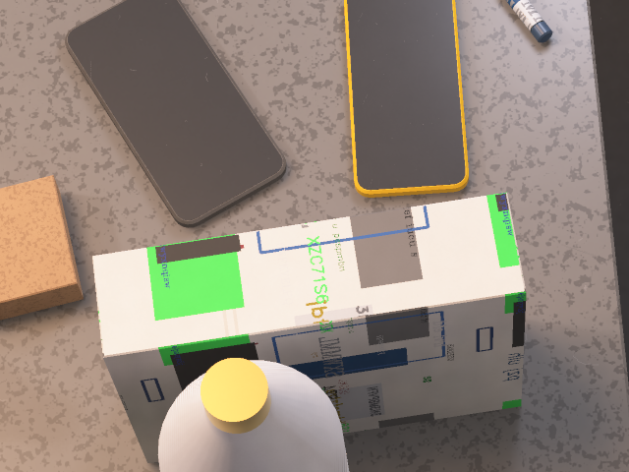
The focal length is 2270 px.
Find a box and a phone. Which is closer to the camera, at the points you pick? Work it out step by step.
Box: pixel (327, 314), depth ≈ 115.8 cm
Phone: pixel (176, 107), depth ≈ 139.8 cm
Compare the depths: 115.8 < 139.8
Closer: box
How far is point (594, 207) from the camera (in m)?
1.360
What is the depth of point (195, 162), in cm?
138.2
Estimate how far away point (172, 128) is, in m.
1.392
